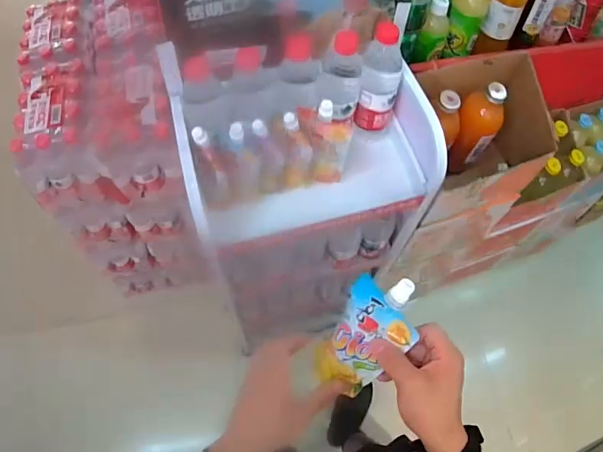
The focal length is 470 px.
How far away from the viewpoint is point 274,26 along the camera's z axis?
551mm

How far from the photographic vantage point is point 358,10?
57.8 cm

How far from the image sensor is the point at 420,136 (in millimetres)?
675

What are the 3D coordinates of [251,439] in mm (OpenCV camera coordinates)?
(-48, 216, 439)

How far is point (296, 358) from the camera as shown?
466 mm

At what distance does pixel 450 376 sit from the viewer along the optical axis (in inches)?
15.99

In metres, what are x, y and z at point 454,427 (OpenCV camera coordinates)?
(0.143, 0.190, 0.397)

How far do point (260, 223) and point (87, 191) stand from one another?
1.481 ft

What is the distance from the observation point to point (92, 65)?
0.892m

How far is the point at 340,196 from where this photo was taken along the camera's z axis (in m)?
0.741

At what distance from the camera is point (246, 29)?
54.5 centimetres

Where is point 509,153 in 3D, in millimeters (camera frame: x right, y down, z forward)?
(456, -150, 952)

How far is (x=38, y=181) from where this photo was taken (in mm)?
853
